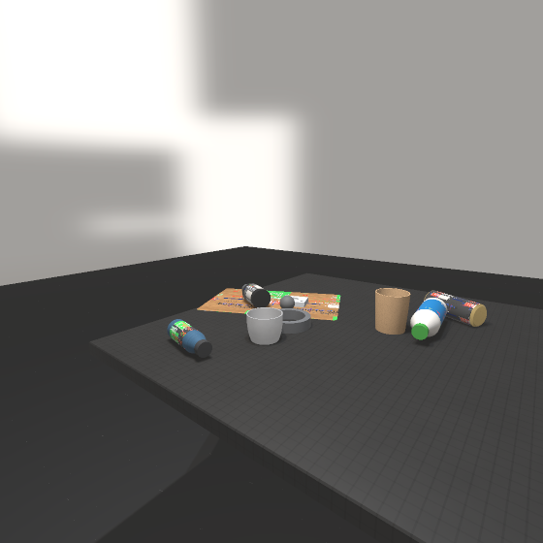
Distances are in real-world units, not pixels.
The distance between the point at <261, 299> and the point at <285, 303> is 7 centimeters.
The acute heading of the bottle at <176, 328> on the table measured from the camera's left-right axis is 52°.
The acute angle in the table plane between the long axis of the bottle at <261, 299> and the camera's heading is 25°.
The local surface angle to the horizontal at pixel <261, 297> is 89°.
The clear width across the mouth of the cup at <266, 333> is 7 centimeters.
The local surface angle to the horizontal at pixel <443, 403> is 0°.
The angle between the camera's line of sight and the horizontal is 12°.
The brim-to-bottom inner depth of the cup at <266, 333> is 5 centimeters.
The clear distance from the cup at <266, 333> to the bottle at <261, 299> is 15 centimeters.
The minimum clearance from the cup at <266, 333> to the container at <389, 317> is 21 centimeters.
